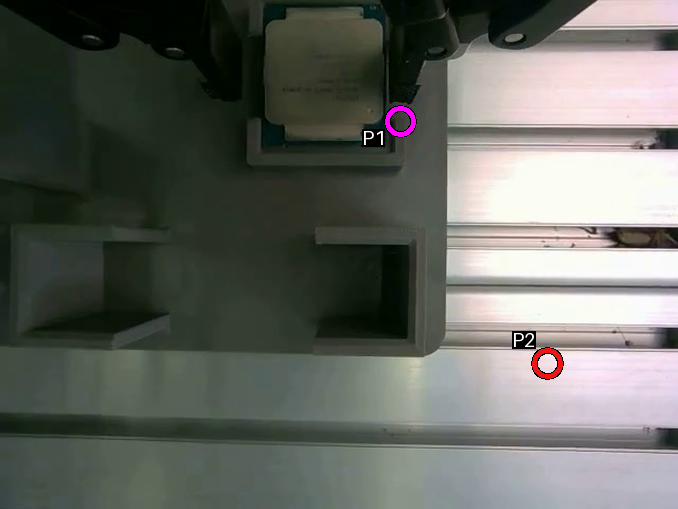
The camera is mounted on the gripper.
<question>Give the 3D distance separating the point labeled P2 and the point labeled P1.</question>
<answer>approximately 111 mm</answer>
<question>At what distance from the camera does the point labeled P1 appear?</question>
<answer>approximately 150 mm</answer>
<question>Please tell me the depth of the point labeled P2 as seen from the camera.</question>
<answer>approximately 166 mm</answer>
